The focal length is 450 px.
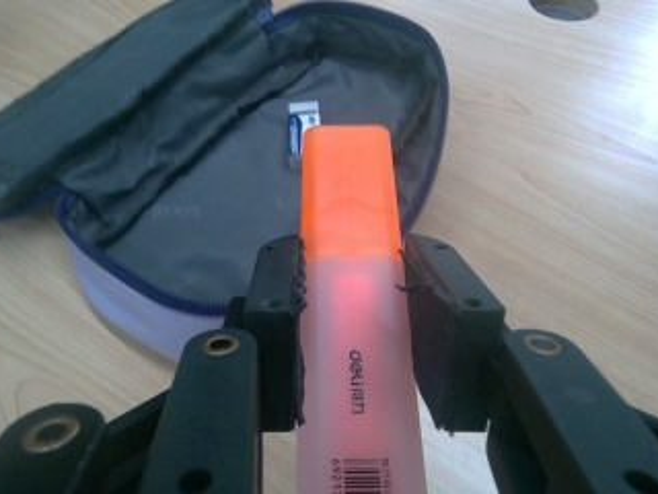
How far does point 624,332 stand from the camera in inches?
7.73

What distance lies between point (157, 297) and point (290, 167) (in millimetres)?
107

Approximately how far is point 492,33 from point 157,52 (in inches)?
9.03

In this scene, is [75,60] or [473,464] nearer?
[473,464]

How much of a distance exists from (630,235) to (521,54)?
5.97 inches

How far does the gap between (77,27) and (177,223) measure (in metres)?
0.23

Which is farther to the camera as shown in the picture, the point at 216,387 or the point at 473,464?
the point at 473,464

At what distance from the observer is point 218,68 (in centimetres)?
26.1

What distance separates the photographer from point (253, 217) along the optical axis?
0.723ft

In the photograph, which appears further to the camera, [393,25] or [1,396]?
[393,25]

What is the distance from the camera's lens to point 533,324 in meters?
0.20

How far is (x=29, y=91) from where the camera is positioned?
0.27m

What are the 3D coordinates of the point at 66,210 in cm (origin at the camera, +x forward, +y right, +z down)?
(20.2, -12.2, -1.7)

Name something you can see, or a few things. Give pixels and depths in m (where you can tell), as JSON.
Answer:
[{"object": "pencil case", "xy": [218, 186], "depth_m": 0.234}, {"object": "orange highlighter", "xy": [350, 256]}]

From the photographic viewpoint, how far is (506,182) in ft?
0.80

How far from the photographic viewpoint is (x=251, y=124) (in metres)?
0.26

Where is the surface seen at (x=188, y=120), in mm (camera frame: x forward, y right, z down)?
(250, -80, -72)

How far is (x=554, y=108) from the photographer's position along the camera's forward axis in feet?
0.91
